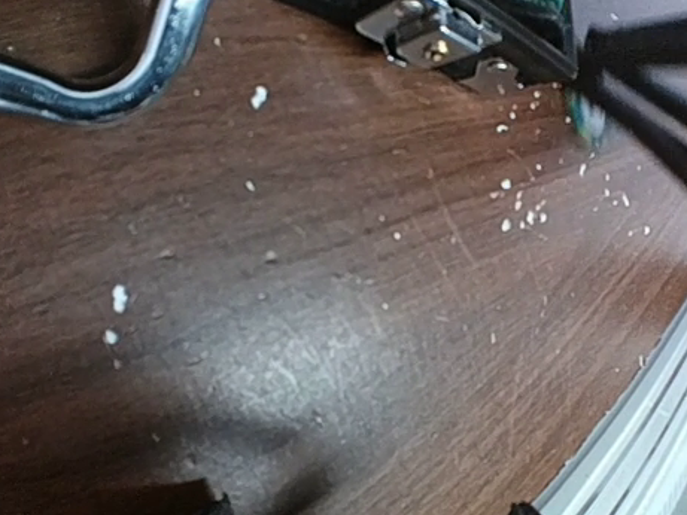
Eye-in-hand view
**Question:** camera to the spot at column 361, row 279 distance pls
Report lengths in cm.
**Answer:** 11.8

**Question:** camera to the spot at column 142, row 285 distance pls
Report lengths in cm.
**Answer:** 8.8

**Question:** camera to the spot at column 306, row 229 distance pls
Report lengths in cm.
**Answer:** 11.0

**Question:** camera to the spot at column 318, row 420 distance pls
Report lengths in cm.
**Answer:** 11.0

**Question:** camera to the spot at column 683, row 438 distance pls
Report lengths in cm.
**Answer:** 27.8

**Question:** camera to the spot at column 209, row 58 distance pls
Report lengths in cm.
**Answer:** 9.6

